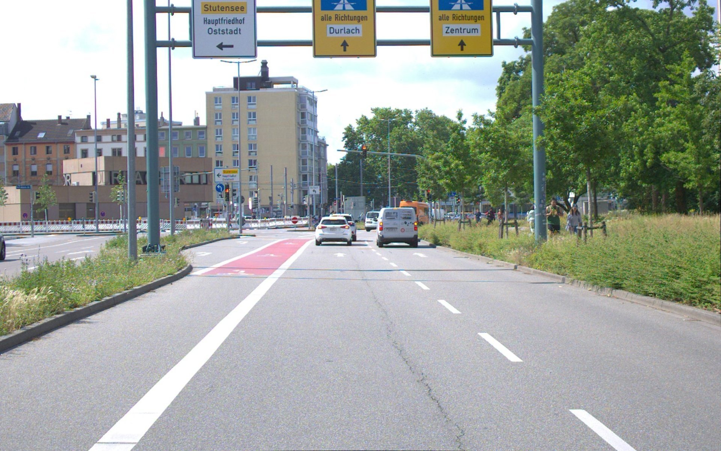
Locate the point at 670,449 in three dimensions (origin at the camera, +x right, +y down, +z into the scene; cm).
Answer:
(198, 144, 813)

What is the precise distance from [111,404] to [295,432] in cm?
185

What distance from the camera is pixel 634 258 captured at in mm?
21655

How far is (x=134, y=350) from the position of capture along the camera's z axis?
1333 centimetres

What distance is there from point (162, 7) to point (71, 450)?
28108 mm

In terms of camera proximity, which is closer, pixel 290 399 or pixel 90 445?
pixel 90 445

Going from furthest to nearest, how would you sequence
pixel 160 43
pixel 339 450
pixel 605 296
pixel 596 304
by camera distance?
pixel 160 43 > pixel 605 296 > pixel 596 304 > pixel 339 450

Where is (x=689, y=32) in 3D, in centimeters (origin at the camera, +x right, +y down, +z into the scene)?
(1698, -958, 6589)

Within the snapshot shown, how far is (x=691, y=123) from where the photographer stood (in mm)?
57219

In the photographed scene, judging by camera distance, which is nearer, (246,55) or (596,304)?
(596,304)

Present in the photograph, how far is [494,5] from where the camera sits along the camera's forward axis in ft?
117

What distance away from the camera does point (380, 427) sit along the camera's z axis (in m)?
8.82

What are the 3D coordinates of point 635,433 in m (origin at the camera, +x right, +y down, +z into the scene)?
(1.86, 1.42, 8.62)

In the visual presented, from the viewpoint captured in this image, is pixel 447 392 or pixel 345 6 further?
pixel 345 6

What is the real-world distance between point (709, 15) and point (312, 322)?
185 feet

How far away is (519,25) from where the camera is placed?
1400 inches

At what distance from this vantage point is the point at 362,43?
116 feet

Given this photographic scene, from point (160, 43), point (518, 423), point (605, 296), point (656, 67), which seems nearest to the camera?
point (518, 423)

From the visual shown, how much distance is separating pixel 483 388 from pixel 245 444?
3.30m

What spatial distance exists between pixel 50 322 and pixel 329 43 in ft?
69.3

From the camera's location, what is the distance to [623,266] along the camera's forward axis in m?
22.1

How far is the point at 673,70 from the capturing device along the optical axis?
213 feet

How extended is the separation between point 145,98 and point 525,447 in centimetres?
2286
